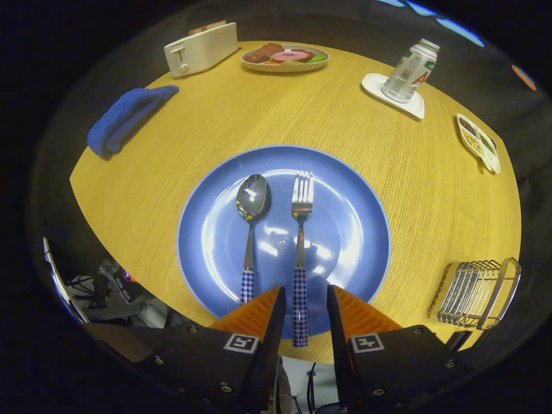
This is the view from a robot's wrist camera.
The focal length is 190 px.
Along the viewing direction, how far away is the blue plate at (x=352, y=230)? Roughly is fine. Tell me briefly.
The blue plate at (x=352, y=230) appears at a camera distance of 18 centimetres.
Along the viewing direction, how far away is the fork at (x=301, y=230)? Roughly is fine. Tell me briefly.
The fork at (x=301, y=230) appears at a camera distance of 19 centimetres.
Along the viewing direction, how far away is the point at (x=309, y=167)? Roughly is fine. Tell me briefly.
The point at (x=309, y=167) appears at a camera distance of 21 centimetres.
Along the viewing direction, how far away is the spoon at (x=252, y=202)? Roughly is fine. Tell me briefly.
The spoon at (x=252, y=202) appears at a camera distance of 18 centimetres.
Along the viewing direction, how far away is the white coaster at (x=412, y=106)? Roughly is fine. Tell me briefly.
The white coaster at (x=412, y=106) appears at a camera distance of 26 centimetres.
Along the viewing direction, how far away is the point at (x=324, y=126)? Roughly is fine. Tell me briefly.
The point at (x=324, y=126) appears at a camera distance of 24 centimetres.
